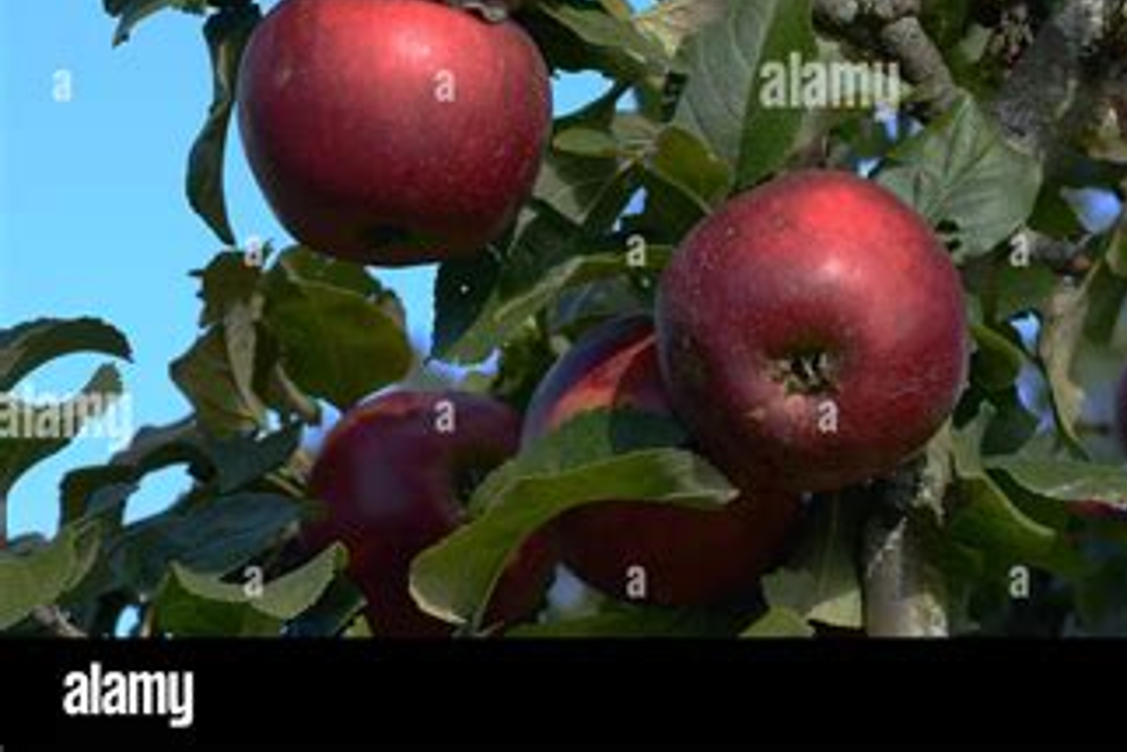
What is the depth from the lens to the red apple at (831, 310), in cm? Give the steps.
Edges: (813, 168), (811, 492)
Real size across the view ≈ 7.1 cm
Size in the image = √((813 - 811)² + (492 - 168)²) = 324 px
Focal length ≈ 7730 px
Distance from the camera = focal length × real size / size in the image = 7730 × 7.1 / 324 = 169.4 cm
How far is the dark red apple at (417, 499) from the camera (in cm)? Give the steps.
Edges: (305, 537), (549, 538)
Real size across the view ≈ 5.8 cm
Size in the image = √((549 - 305)² + (538 - 537)²) = 244 px
Distance from the camera = focal length × real size / size in the image = 7730 × 5.8 / 244 = 183.7 cm
